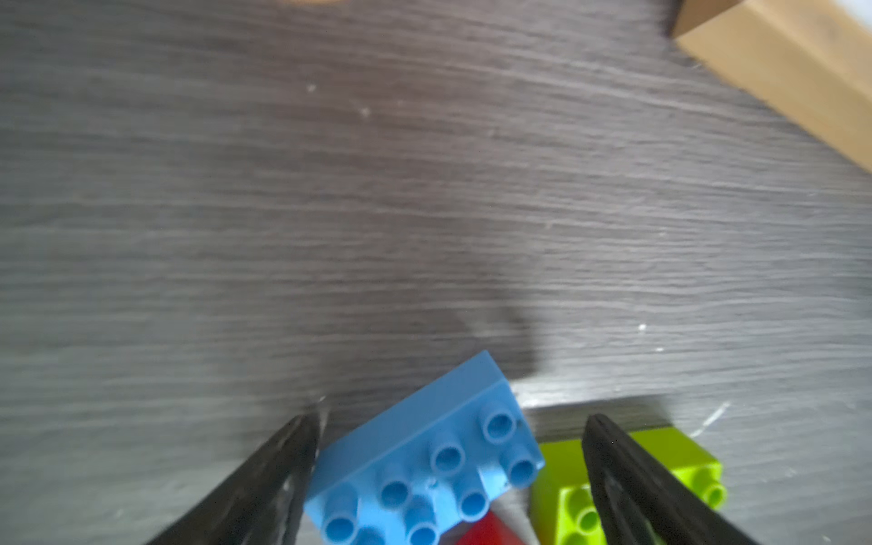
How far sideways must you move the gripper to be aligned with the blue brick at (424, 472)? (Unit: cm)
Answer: left: 0.5 centimetres
